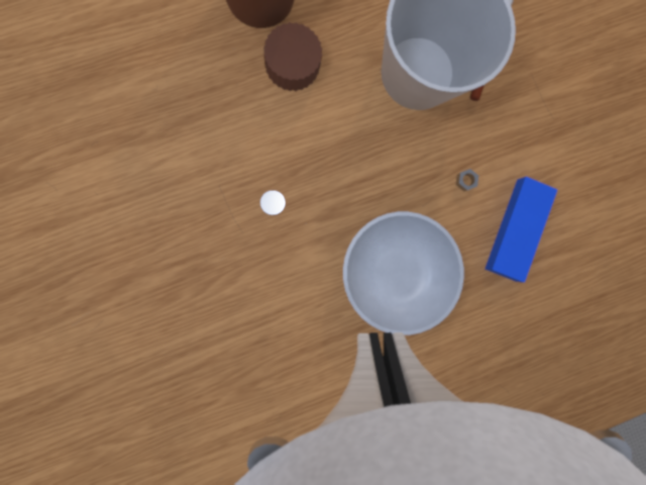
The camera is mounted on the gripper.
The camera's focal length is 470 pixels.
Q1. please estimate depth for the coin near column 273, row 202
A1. 15.4 in.

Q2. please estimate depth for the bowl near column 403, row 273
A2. 15.6 in.

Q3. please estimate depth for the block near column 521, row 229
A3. 15.5 in.

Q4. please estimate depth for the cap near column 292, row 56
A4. 14.7 in.

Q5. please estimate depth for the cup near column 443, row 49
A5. 16.0 in.

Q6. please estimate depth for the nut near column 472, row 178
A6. 15.9 in.

